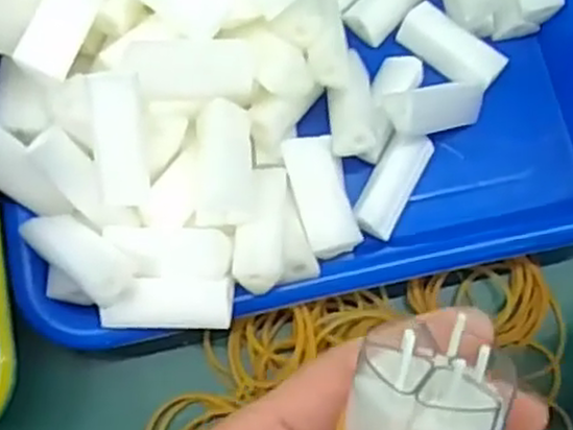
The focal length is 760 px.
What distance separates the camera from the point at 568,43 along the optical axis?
31.8cm

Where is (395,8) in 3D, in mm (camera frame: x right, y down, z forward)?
(48, -90, 327)

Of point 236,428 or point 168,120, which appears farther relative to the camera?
point 168,120

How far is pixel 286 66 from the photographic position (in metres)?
0.28

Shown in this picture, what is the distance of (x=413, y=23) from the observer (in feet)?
1.05

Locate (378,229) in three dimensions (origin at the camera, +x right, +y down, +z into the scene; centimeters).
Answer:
(3.7, 0.6, 30.1)

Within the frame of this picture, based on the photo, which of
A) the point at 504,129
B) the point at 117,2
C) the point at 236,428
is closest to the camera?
the point at 236,428

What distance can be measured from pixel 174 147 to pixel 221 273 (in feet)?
0.16

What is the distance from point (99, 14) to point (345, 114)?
0.326 ft

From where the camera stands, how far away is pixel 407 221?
1.015 ft

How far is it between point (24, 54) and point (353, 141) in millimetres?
123

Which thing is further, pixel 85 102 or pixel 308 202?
pixel 308 202

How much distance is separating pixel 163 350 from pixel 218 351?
21mm

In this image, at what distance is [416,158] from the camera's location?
0.31 metres

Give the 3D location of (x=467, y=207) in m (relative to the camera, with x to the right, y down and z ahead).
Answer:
(0.075, -0.003, 0.311)

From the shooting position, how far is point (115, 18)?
28.4 centimetres

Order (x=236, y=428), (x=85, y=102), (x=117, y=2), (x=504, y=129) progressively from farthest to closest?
(x=504, y=129)
(x=117, y=2)
(x=85, y=102)
(x=236, y=428)

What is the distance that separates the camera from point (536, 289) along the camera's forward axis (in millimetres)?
300

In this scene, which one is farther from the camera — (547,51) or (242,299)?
(547,51)

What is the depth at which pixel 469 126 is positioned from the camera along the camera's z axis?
0.32 metres

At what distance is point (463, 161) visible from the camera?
1.042 feet

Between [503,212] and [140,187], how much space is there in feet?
0.48

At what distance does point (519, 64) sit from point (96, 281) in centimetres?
20.0
